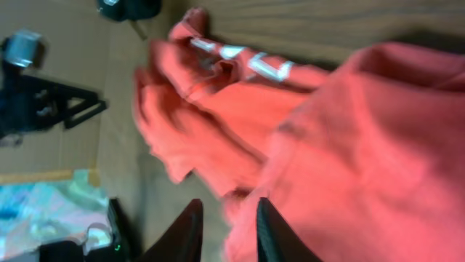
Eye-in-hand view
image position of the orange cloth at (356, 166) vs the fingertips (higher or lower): Higher.
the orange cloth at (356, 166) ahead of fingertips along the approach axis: 0.052 metres.
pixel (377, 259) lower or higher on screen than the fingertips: Lower.
